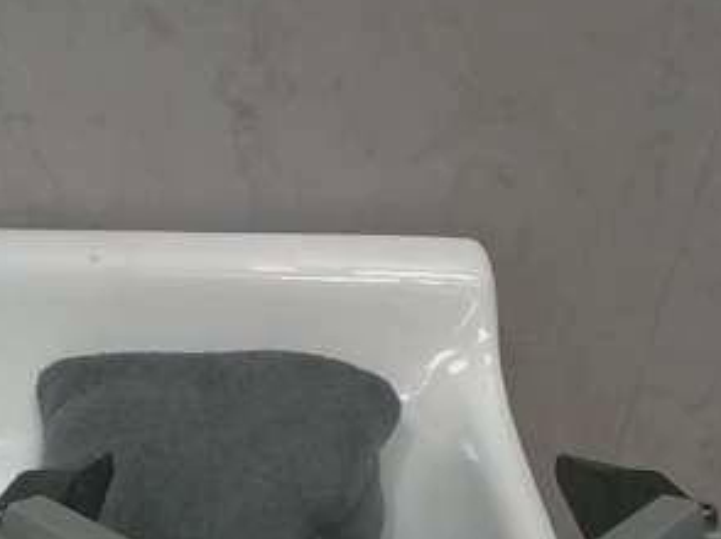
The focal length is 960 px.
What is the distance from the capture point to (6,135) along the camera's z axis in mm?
285

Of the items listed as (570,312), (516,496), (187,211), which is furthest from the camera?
(570,312)

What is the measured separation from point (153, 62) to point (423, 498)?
149 millimetres

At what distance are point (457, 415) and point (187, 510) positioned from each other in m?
0.094

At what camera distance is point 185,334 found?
289 mm

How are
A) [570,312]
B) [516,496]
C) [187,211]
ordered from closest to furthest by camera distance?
1. [516,496]
2. [187,211]
3. [570,312]

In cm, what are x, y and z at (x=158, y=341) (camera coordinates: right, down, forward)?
(-6.2, 2.2, 28.8)

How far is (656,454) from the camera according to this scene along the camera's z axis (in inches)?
15.75

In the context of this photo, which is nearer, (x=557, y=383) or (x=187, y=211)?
(x=187, y=211)

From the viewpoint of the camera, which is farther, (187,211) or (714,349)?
(714,349)

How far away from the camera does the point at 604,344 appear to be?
36.7cm

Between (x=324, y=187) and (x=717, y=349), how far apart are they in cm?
17.0

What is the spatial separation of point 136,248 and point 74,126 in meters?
0.042

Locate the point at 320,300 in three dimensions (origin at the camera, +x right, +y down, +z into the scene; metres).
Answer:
(-0.013, 0.009, 0.294)

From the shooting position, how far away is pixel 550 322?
1.174ft

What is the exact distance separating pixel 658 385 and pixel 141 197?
0.212 meters

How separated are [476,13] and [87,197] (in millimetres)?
134

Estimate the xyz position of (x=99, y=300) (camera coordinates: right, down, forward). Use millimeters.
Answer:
(-79, 9, 283)

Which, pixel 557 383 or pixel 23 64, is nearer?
pixel 23 64

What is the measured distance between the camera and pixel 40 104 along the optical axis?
281 millimetres

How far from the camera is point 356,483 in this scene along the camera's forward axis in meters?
0.244

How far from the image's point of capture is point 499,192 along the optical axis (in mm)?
325

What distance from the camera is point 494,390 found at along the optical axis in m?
0.290
